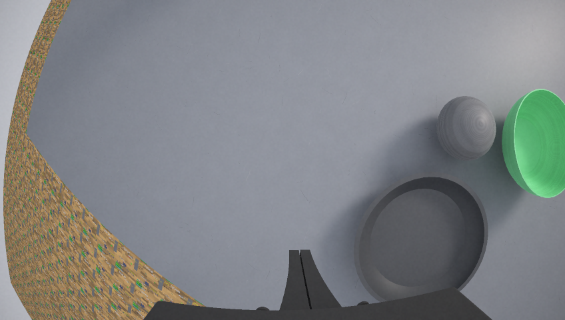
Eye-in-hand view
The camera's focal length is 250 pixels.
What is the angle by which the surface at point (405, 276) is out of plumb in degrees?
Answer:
90°
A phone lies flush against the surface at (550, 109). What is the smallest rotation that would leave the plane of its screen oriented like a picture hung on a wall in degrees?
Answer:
19°
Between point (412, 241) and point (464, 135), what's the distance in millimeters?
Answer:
111 mm
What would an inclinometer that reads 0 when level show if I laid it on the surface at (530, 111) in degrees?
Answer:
51°
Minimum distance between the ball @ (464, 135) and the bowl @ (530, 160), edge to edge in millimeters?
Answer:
13 mm
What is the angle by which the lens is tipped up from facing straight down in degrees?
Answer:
14°
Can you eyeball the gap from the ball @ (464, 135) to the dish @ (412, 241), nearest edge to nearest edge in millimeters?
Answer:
15 mm
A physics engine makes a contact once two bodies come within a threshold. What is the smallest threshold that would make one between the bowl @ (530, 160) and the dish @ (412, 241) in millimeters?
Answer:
40 mm
